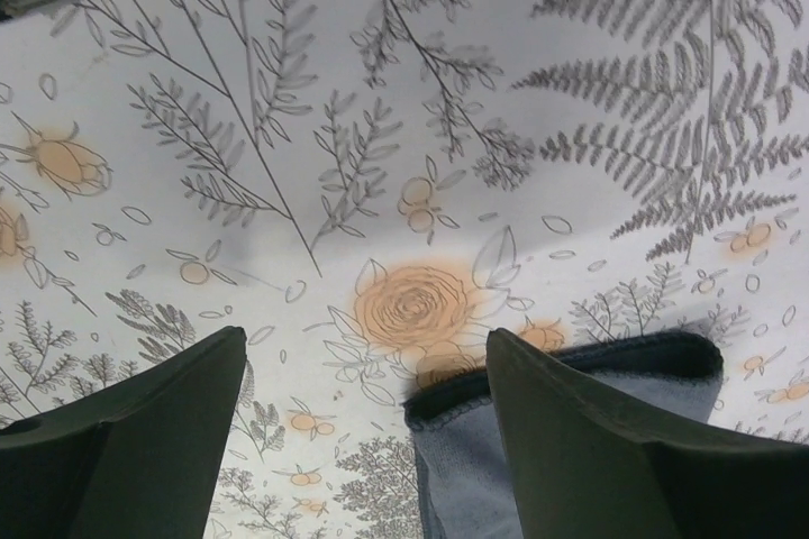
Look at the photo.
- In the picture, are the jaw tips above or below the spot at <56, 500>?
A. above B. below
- A. above
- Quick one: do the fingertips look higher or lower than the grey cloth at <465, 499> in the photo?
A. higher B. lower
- A. higher
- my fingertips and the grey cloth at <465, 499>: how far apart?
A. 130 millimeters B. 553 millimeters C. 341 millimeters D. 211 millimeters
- A. 130 millimeters
